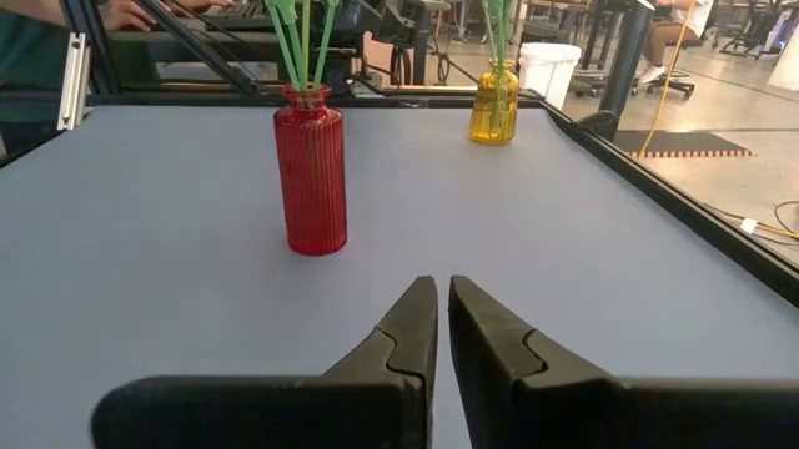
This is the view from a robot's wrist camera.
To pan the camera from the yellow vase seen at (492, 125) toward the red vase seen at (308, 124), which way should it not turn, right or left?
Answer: right
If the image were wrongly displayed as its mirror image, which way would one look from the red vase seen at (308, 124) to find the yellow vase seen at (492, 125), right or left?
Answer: left
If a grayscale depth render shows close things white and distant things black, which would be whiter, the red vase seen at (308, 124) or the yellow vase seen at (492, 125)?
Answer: the red vase
